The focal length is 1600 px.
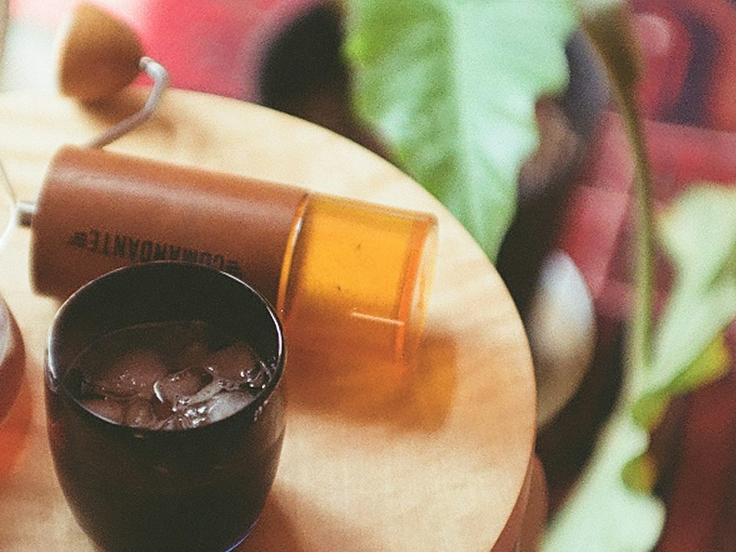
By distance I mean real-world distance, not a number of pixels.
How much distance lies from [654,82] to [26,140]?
106 centimetres

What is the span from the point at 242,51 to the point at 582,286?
0.50m

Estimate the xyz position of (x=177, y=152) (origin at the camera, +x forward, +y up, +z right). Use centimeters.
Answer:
(94, 7, -11)

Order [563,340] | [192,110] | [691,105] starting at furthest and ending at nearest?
1. [691,105]
2. [563,340]
3. [192,110]

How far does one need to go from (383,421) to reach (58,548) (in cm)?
18

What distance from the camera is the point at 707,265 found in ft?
3.43

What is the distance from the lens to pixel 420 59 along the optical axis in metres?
0.97

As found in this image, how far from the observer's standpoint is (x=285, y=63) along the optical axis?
1.43m

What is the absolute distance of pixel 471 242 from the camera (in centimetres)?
91

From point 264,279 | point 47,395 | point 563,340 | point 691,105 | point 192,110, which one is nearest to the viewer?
point 47,395

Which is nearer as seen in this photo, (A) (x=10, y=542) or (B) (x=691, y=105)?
(A) (x=10, y=542)

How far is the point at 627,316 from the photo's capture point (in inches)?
63.6

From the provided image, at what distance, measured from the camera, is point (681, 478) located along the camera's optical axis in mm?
1524

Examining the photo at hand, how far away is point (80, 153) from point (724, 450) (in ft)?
2.91

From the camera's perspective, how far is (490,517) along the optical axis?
78 cm

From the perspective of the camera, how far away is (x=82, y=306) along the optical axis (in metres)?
0.71

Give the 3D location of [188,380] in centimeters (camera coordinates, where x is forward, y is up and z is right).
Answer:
(71, -5, -8)

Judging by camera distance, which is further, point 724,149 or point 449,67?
point 724,149

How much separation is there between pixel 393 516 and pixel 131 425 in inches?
6.4

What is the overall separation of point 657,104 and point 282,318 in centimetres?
108

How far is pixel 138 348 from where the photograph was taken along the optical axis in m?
0.72

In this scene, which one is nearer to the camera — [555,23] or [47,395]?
[47,395]

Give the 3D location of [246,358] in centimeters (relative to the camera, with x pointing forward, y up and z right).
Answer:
(71, -4, -5)
